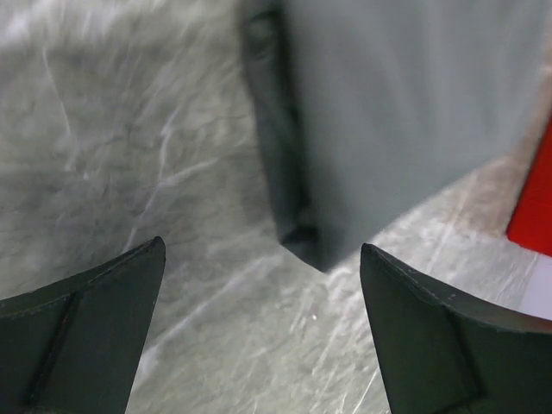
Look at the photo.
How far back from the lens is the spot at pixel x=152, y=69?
Roughly 0.130 m from the viewpoint.
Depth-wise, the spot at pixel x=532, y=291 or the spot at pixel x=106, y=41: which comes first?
The spot at pixel x=106, y=41, by the look of it.
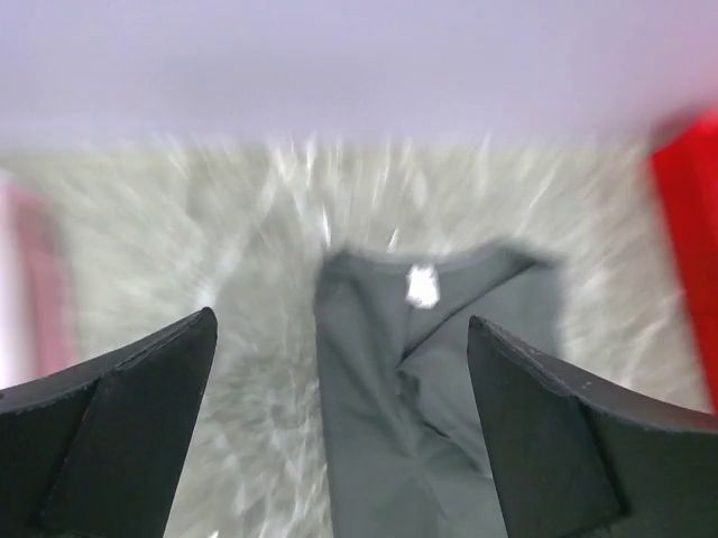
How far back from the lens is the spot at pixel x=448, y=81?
Roughly 0.329 m from the viewpoint.
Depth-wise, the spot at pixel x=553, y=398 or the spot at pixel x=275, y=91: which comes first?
The spot at pixel x=553, y=398, by the look of it.
